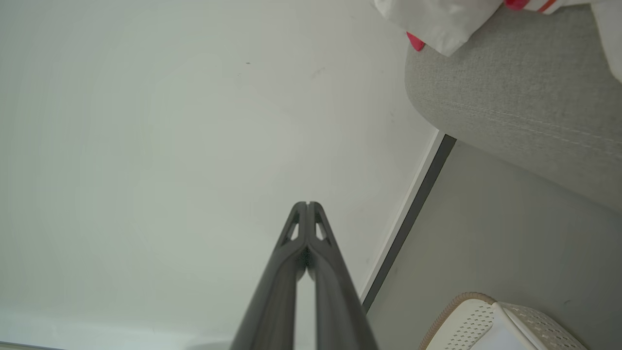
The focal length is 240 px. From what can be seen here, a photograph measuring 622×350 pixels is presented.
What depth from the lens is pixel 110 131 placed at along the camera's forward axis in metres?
0.581

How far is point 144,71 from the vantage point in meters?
0.530

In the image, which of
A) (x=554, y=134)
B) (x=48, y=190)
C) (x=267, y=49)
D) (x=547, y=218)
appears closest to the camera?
(x=554, y=134)

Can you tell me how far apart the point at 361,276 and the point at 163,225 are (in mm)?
692

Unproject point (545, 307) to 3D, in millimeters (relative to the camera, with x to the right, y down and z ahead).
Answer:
(422, 200, 396)

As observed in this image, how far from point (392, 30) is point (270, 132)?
37.5 cm

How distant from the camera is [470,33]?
0.195 meters

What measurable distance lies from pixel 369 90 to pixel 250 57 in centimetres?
29.3

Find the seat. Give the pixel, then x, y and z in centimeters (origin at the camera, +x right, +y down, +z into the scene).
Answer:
(525, 102), at (16.4, -7.1, 17.2)

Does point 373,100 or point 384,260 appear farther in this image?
point 384,260

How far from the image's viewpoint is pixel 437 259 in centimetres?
67.4

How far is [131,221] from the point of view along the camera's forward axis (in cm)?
70.0

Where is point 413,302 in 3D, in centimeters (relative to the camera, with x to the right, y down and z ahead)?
(32.7, 33.7, 73.1)

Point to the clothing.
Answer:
(437, 20)

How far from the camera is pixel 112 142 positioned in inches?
23.38

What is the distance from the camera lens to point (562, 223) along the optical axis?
0.394 meters

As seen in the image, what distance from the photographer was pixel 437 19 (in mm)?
189

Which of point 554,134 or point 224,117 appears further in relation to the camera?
point 224,117

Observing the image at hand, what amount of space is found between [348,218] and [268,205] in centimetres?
25.4
